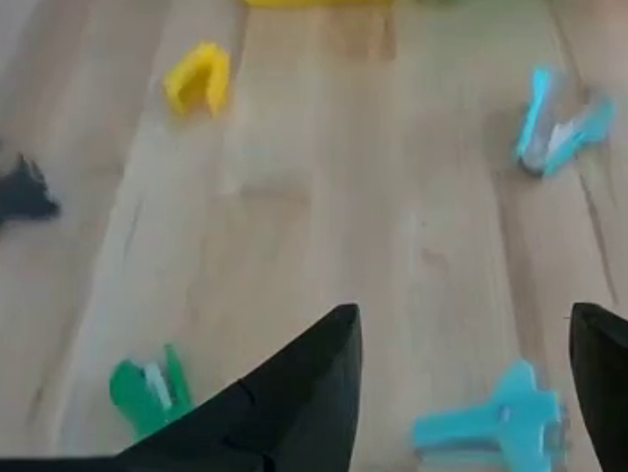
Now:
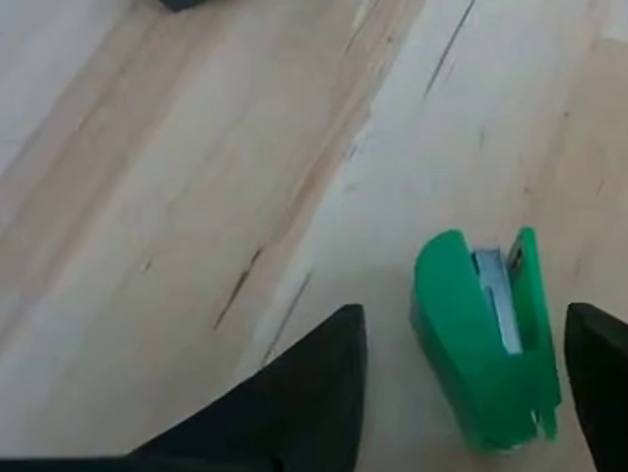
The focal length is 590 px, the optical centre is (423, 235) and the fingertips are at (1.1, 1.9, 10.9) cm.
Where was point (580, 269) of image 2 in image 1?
[224, 335]
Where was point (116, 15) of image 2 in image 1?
out of view
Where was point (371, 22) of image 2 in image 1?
[82, 229]
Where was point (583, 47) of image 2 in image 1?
[207, 204]
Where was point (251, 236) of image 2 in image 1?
[33, 384]
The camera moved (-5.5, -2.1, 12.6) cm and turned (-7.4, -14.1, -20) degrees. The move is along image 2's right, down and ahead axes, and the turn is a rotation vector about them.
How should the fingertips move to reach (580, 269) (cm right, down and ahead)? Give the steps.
Match in image 1: (224, 335)
Lens distortion: small
With the camera's turn undone = (224, 335) rotated by (7.4, 14.1, 20) degrees = (367, 211)
Disparity in x = 367 − 580 = -213 px
Pixels from centre = 367 − 423 = -56 px
Depth = (focal length × move right − pixels from centre × move ahead) ÷ disparity = (590 × (-5.5) − (-56) × 12.6) ÷ (-213) = (-3245 − (-705.6)) ÷ (-213) = -2539.4 ÷ (-213) = 11.9 cm
Right of the camera = (x − centre x) × depth ÷ focal length = (580 − 423) × 11.9 ÷ 590 = 3.2 cm
Down from the camera = (y − centre y) × depth ÷ focal length = (269 − 235) × 11.9 ÷ 590 = 0.7 cm
Offset = (right, down, depth) − fingertips = (3.2, 0.7, 11.9) − (1.1, 1.9, 10.9) = (2.1, -1.2, 1.0) cm
Between the fingers? maybe
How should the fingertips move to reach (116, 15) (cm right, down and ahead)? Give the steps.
Match in image 1: out of view, so can't triangulate
Depth by eye ≈ 15.0 cm
Right of the camera = (x − centre x) × depth ÷ focal length = (116 − 423) × 15.0 ÷ 590 = -7.8 cm
Down from the camera = (y − centre y) × depth ÷ focal length = (15 − 235) × 15.0 ÷ 590 = -5.6 cm
Offset = (right, down, depth) − fingertips = (-7.8, -5.6, 15.0) − (1.1, 1.9, 10.9) = (-8.9, -7.5, 4.1) cm
Between the fingers? no
